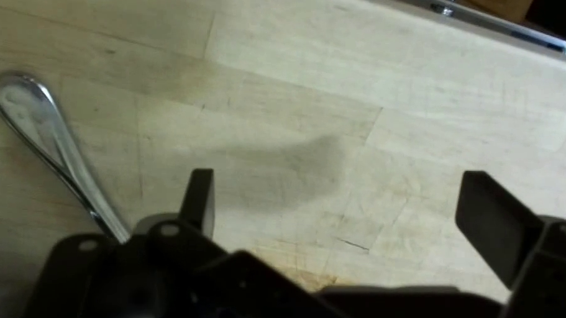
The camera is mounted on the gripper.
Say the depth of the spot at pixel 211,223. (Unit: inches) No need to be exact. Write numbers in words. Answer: Six inches
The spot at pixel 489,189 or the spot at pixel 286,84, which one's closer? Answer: The spot at pixel 489,189
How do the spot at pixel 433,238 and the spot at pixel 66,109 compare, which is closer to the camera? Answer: The spot at pixel 66,109
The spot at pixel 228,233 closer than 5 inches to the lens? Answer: No
